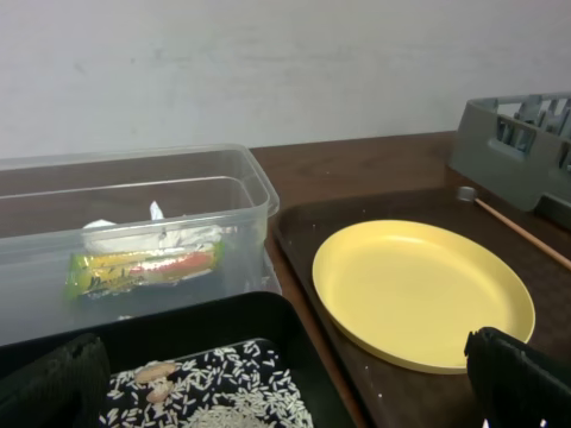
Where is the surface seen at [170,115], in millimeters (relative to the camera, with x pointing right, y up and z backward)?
(-165, 142, -557)

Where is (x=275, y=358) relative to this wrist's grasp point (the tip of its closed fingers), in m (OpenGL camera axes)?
(-0.006, -0.072, -0.188)

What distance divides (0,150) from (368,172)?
50.2cm

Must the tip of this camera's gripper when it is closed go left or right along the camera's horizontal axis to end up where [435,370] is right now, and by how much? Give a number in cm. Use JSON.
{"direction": "right", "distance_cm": 10.8}

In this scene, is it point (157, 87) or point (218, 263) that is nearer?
point (218, 263)

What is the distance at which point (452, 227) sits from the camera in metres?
0.444

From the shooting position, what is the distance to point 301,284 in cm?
35.3

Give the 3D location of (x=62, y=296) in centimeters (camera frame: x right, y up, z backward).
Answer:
(-14.9, -5.5, -25.6)

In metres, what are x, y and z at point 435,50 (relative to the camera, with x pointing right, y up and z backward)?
(0.252, 0.274, -0.644)

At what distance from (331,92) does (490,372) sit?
1.921 feet

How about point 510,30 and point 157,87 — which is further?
point 510,30

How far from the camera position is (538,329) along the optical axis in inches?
12.49

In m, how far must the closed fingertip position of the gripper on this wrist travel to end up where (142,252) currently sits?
0.188

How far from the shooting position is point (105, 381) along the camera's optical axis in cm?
9.8

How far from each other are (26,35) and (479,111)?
590mm

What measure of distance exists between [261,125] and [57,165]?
13.12 inches

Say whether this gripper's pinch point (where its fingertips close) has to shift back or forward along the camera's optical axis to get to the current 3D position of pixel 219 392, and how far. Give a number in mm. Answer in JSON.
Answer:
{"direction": "forward", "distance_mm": 162}

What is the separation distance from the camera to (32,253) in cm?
23.4

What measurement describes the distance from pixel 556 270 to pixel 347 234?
213 millimetres

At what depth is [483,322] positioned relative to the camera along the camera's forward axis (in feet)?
1.045

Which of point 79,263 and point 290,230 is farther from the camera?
point 290,230

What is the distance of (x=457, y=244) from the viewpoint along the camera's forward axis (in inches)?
15.35

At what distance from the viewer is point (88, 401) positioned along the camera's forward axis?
0.296ft

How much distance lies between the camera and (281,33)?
55.1 centimetres

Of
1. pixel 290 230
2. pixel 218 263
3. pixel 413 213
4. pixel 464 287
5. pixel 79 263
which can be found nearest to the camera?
pixel 79 263

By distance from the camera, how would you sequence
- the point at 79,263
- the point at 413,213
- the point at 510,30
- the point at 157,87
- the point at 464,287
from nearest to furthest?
the point at 79,263, the point at 464,287, the point at 413,213, the point at 157,87, the point at 510,30

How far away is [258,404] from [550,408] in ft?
0.720
